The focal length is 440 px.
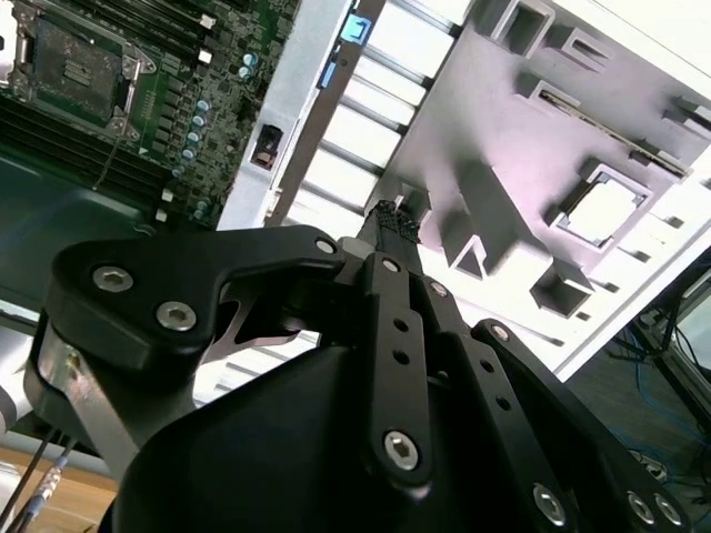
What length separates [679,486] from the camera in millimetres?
1964

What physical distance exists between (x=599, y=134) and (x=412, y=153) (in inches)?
5.77

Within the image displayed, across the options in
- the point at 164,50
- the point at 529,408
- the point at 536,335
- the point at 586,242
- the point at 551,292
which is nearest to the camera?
the point at 529,408

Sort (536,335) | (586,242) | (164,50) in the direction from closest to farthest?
1. (164,50)
2. (586,242)
3. (536,335)

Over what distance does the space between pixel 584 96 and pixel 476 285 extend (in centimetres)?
18.8

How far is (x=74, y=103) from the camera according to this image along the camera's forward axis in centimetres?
33.0

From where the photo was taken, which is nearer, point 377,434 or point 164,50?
point 377,434

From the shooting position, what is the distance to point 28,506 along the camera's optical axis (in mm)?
509

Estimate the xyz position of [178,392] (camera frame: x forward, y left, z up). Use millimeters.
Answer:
(74, 30, -22)

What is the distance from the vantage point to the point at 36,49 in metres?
0.310

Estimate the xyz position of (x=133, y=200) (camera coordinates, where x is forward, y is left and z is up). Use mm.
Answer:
(371, 186, 54)

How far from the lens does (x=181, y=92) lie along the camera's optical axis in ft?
1.062

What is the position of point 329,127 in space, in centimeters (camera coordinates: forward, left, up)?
(35.5, 1.9, 11.1)

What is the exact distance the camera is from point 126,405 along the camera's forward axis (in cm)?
6.8

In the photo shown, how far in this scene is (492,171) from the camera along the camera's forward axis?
13.69 inches

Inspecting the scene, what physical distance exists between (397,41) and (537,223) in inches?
7.61

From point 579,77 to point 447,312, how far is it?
292mm

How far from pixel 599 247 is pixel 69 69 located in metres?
0.445

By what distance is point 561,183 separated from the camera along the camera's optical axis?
36.6 cm

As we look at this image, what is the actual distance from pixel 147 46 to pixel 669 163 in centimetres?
39.1

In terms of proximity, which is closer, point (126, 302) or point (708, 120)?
point (126, 302)

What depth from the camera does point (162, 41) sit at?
307 mm

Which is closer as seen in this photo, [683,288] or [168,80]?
[168,80]
